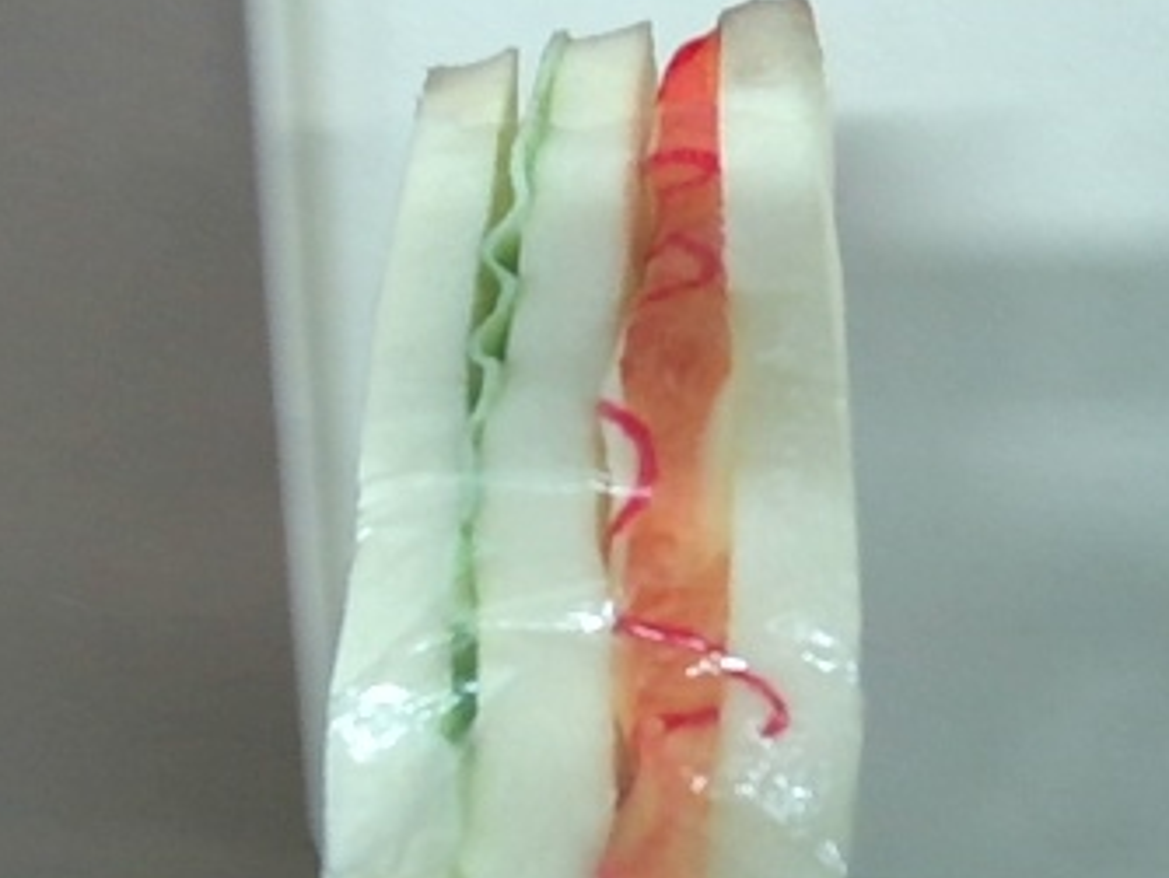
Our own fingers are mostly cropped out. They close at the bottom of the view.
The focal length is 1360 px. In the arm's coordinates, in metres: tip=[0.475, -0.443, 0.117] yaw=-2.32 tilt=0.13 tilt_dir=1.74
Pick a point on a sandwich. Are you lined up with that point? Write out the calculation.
Sandwich: at (603, 624)
Spot straight below the gripper: (698, 537)
Offset right in the picture ~ 0.006 m (as if seen from straight overhead; perspective puts the point's pixel left of the landing spot)
Offset up in the picture ~ 0.048 m (as if seen from straight overhead; perspective puts the point's pixel below the landing spot)
Picture right, in the arm's axes = (cos(yaw), sin(yaw)) = (cos(-2.32), sin(-2.32)) = (-0.681, -0.732)
Picture up, in the arm's axes = (-sin(yaw), cos(yaw)) = (0.732, -0.681)
Move = offset right * picture right + offset up * picture up = 0.006 * (-0.681, -0.732) + 0.048 * (0.732, -0.681) = (0.031, -0.037) m
Goal = tip + move = (0.475, -0.443) + (0.031, -0.037) = (0.506, -0.480) m
Distance to move = sqrt(0.031**2 + (-0.037)**2) = 0.048 m
Lined up (within 0.02 m)? 0.048 >= 0.02, so no
